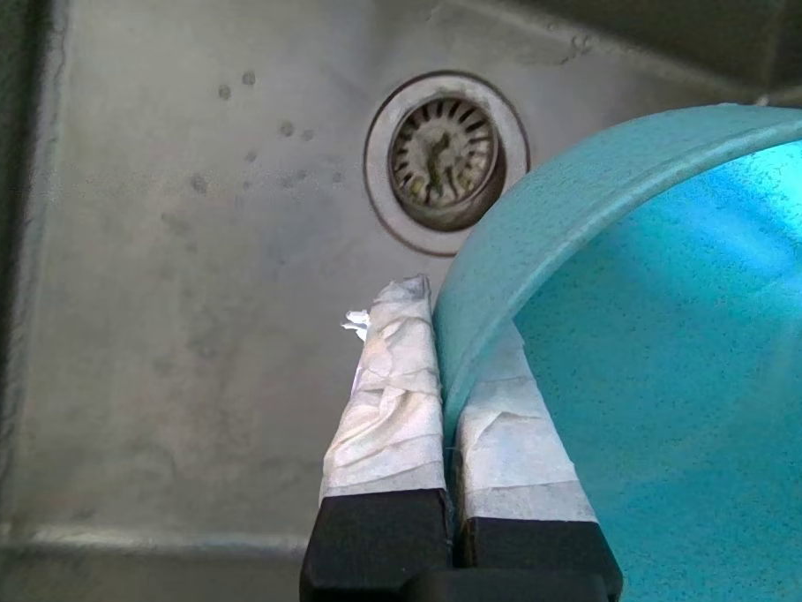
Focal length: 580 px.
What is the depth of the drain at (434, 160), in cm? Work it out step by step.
Actual size ≈ 11.4 cm
Opposite edges: (382, 222), (495, 91)
Size in pixels = √((495 - 382)² + (222 - 91)²) = 173 px
Depth = focal length · actual size / size in pixels = 580 · 11.4 / 173 = 38.2 cm
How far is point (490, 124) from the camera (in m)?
0.379
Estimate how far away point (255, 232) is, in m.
0.345
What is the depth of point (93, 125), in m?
0.309
